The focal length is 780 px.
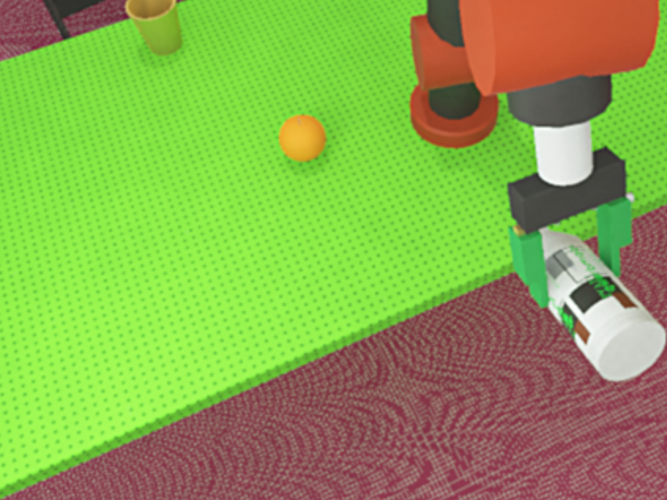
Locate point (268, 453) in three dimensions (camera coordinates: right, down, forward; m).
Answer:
(-0.129, 0.412, 1.613)

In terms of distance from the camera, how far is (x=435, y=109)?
3.555 feet

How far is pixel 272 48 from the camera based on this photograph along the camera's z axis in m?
1.244

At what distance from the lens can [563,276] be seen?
25.48 inches

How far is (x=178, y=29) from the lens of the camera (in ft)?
4.057

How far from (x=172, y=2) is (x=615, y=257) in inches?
33.49

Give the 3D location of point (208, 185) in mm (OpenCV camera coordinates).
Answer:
(-175, -92, 1111)

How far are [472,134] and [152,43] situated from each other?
53.1 cm

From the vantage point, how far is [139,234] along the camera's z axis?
42.47 inches

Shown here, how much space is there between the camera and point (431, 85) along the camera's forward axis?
100.4 cm

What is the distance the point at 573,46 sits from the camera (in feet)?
1.567

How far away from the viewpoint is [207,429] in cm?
165.4
